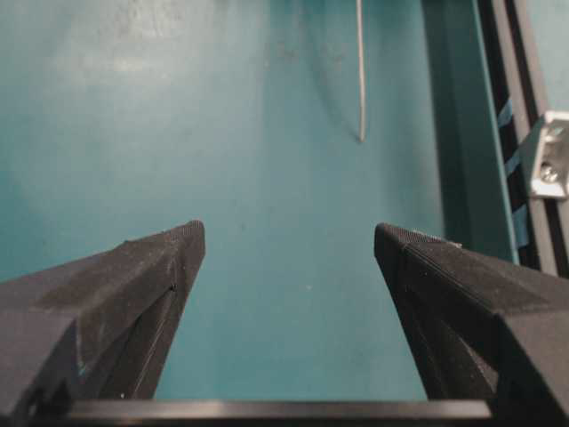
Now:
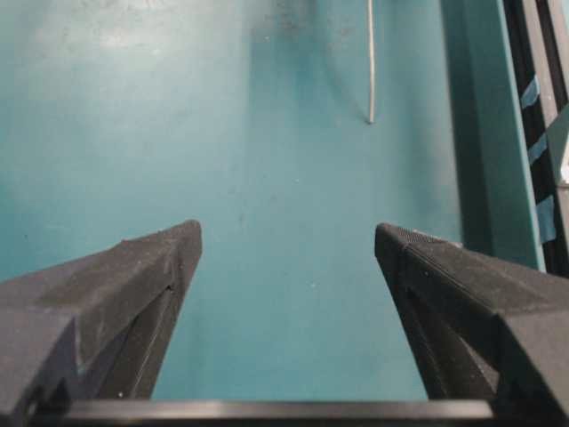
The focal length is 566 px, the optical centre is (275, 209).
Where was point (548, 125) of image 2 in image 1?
[521, 142]
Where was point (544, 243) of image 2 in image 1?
[519, 248]
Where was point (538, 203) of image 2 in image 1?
[513, 212]
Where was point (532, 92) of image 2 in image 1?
[506, 112]
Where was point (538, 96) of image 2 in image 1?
[512, 116]
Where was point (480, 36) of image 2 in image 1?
[461, 64]
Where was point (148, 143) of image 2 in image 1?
[157, 157]
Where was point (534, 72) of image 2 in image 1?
[509, 95]
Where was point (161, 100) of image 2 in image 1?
[169, 119]
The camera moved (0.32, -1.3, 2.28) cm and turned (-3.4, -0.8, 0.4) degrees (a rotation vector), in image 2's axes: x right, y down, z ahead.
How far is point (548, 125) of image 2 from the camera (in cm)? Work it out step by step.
Match in image 1: (521, 142)
Lens distortion: small
With the camera's turn undone = (521, 142) rotated by (3.4, 0.8, -0.4) degrees = (532, 105)
Parallax in y = 105 - 125 = -20 px
Pixels from centre = 105 - 209 = -104 px
Depth = (focal length * move down - pixels from centre * move ahead) / parallax = (566 * (-1.3) - (-104) * 2.28) / (-20) = (-735.8 - (-237.12)) / (-20) = -498.68 / (-20) = 24.9 cm
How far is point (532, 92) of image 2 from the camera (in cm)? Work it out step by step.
Match in image 1: (506, 112)
Lens distortion: small
With the camera's turn undone = (506, 112) rotated by (3.4, 0.8, -0.4) degrees = (517, 75)
Parallax in y = 75 - 92 = -17 px
Pixels from centre = 75 - 209 = -134 px
Depth = (focal length * move down - pixels from centre * move ahead) / parallax = (566 * (-1.3) - (-134) * 2.28) / (-17) = (-735.8 - (-305.52)) / (-17) = -430.28 / (-17) = 25.3 cm
